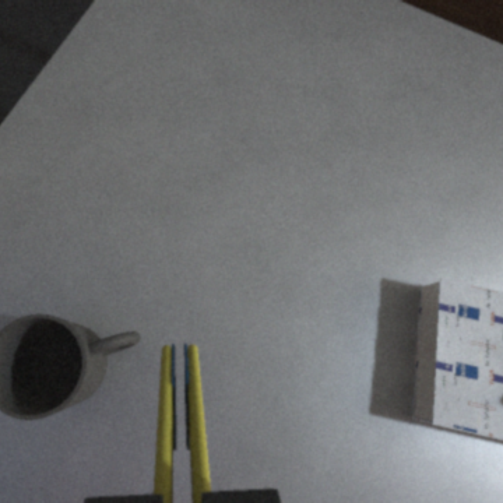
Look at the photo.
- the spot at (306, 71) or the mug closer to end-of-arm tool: The mug.
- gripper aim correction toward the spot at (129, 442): Left 4 centimeters; down 19 centimeters.
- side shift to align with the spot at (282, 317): Right 10 centimeters.
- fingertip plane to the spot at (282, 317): 22 centimeters.
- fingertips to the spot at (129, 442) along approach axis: 16 centimeters.
